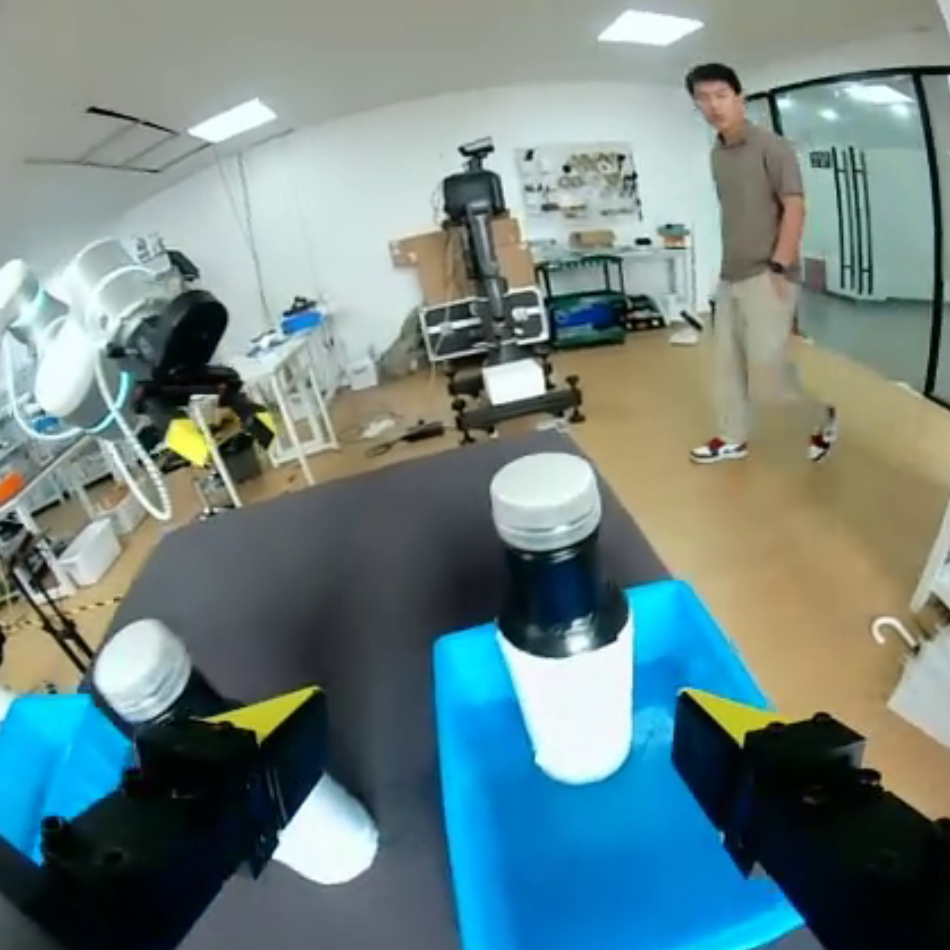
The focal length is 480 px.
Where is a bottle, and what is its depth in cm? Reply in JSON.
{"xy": [565, 624], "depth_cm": 19.2}
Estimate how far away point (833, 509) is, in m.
1.601
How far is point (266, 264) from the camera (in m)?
3.206
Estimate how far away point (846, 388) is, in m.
2.430
